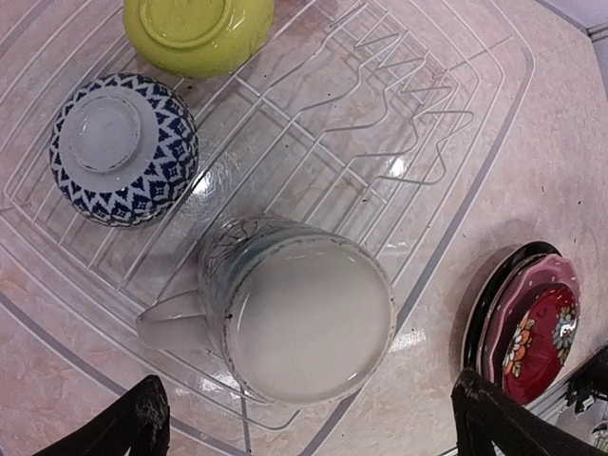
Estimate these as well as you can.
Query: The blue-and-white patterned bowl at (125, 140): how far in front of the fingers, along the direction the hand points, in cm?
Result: 11.9 cm
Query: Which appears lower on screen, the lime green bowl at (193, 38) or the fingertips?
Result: The fingertips
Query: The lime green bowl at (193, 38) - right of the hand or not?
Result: No
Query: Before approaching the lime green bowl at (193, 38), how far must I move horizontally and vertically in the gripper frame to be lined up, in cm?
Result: 6.9 cm to the left and 11.5 cm up
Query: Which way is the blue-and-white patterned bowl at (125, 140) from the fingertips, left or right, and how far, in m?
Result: 0.107 m to the left
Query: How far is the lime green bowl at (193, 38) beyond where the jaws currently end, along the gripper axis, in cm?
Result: 14.8 cm
